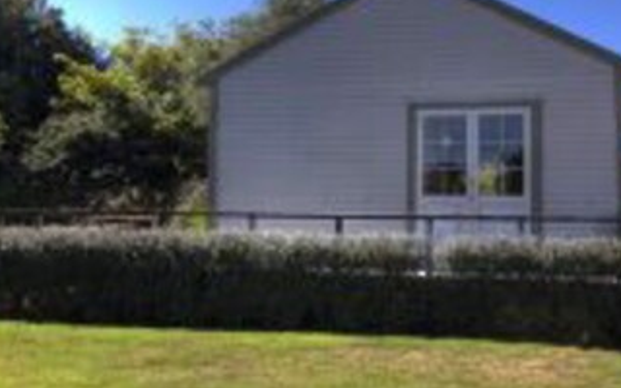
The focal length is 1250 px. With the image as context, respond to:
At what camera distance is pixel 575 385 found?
10.1 m

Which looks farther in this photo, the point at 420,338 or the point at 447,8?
the point at 447,8

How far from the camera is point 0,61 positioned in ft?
145

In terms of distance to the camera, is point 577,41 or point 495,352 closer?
point 495,352

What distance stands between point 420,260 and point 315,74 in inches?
225

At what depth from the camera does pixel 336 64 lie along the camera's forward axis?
1858 cm

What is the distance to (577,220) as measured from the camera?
1451 centimetres

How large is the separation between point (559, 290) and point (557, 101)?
16.9 ft

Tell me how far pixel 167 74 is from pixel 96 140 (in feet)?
41.6

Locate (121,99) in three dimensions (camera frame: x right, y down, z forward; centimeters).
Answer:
(-496, -247, 3256)

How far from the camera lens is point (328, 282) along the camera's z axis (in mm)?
13904

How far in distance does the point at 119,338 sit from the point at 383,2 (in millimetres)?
7573

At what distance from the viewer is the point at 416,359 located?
11.4 metres

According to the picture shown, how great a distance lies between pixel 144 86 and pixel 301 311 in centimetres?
2487

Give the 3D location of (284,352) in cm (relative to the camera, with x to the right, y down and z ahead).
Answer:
(-25, 149, 1184)

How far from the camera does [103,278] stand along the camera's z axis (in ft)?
48.5

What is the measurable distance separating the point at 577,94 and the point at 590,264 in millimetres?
5148

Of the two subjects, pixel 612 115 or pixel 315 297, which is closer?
pixel 315 297

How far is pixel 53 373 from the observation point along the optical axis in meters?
10.6

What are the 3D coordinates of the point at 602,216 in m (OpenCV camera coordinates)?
(4.01, 0.30, 17.28)

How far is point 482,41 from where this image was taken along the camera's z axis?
17.9 metres
